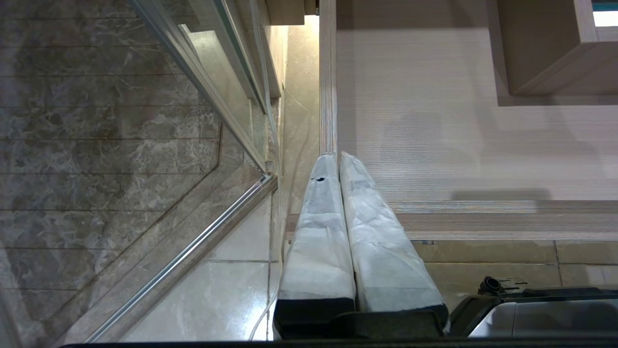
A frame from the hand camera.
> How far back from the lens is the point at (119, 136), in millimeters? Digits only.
621
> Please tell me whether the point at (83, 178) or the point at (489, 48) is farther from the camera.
point at (83, 178)
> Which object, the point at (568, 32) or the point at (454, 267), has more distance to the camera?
point at (454, 267)
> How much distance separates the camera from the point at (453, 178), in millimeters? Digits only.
362
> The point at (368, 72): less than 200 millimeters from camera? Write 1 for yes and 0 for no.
0
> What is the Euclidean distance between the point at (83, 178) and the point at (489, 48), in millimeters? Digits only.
712
